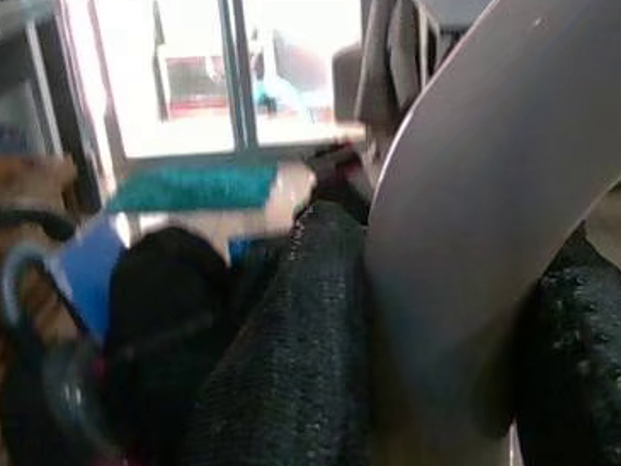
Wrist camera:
Input: camera to the pale handle at (577,90) distance pls
Output: 61 mm
Input: distance from camera to the surface at (31,306)?
Output: 1006 mm
Input: How far would I have to move to get from the pale handle at (577,90) to the surface at (91,381) in a straight line?
Output: 960 mm
Input: So how far away from us is the surface at (575,33) in this picture?
Output: 60 mm
Input: Which of the two, the surface at (91,381) or the surface at (560,267), is further from the camera?
Output: The surface at (91,381)
Input: The surface at (295,305) to the surface at (575,33), how far?
Output: 37 mm
Input: For the surface at (276,332) and the surface at (133,266), which is farther from the camera?
Output: The surface at (133,266)
